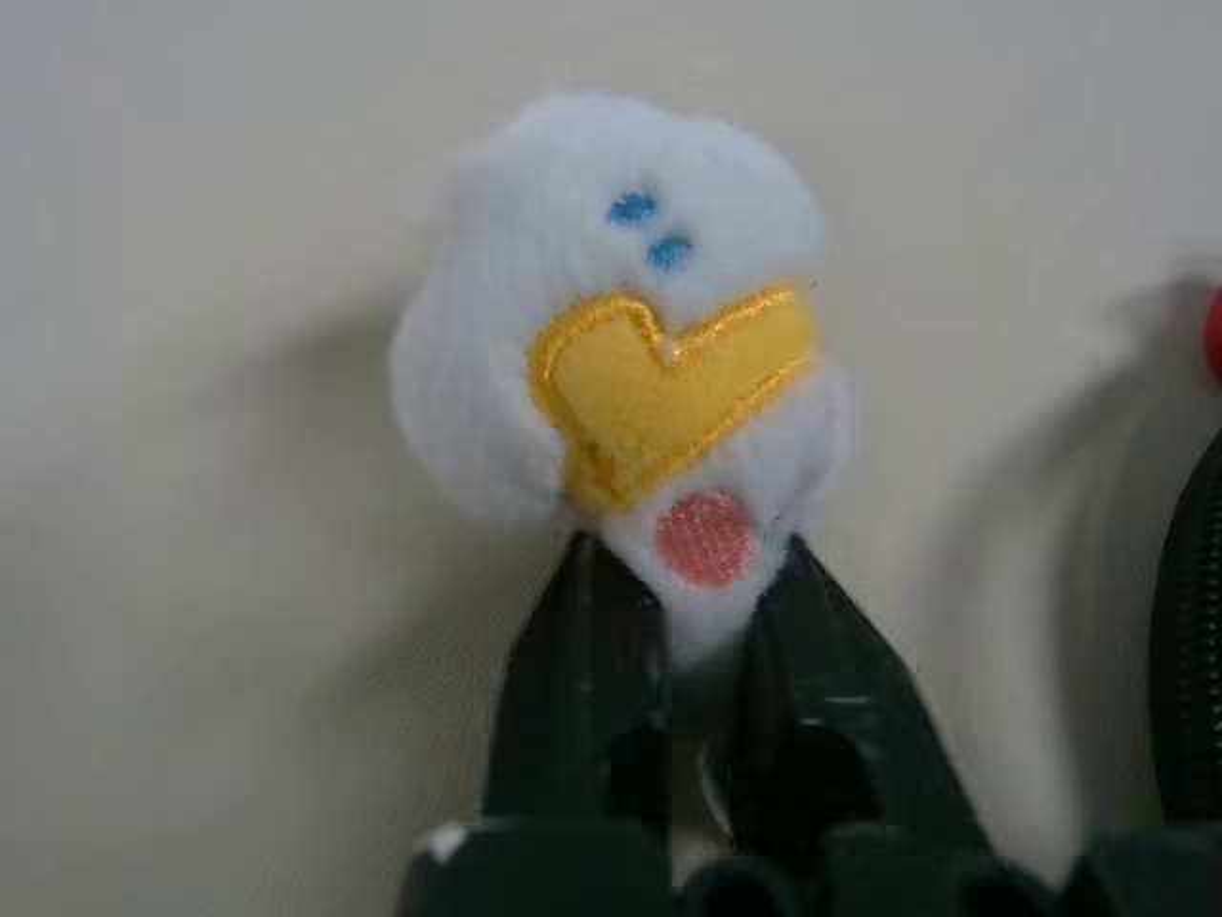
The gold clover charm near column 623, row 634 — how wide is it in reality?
This photo doesn't show any gold clover charm.
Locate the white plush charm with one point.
column 611, row 323
